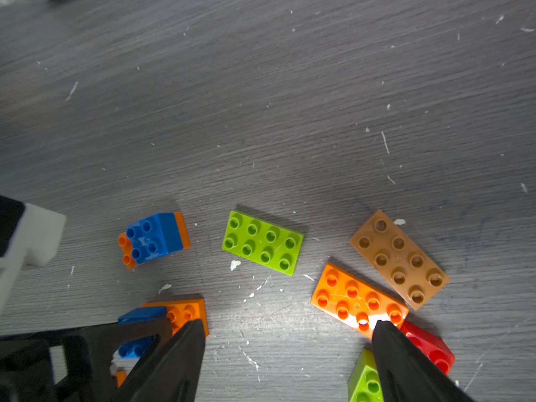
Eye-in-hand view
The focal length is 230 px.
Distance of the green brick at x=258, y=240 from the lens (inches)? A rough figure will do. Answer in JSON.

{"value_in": 7}

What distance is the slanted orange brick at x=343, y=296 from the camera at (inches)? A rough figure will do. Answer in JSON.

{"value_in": 7}

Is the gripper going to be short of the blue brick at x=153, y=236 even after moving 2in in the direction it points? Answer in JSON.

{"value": true}

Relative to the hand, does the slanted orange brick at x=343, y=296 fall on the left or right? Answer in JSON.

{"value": "right"}

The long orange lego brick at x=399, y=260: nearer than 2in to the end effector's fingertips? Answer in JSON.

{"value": false}

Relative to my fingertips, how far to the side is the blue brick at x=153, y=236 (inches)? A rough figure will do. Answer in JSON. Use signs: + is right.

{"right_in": -4}

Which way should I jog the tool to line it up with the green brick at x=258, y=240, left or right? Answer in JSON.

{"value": "left"}

